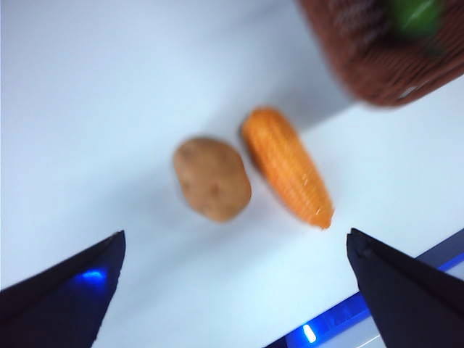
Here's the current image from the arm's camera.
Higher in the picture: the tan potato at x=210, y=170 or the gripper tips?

The tan potato at x=210, y=170

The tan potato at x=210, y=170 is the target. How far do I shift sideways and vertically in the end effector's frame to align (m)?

Left 0.023 m, down 0.025 m

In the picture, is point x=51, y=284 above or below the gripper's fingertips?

Below

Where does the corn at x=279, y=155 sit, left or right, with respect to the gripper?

Right

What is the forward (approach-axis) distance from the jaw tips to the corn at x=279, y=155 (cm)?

17.4 cm

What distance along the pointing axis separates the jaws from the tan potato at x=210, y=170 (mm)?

155 mm

